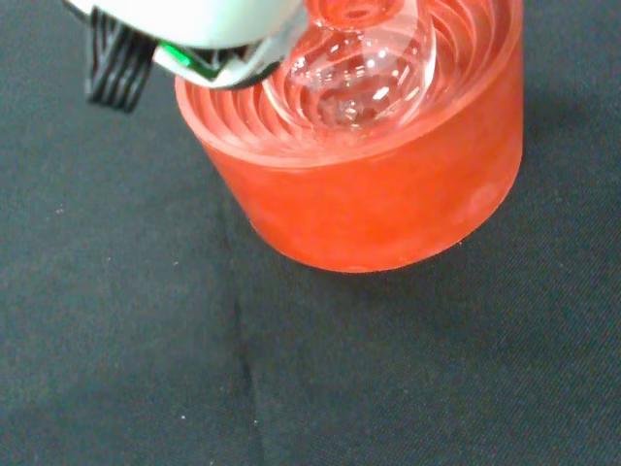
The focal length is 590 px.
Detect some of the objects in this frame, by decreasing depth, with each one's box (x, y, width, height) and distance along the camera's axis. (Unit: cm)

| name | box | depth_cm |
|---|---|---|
| clear glass flask | [263, 0, 173, 145] | 16.0 |
| red round container | [176, 0, 347, 272] | 14.6 |

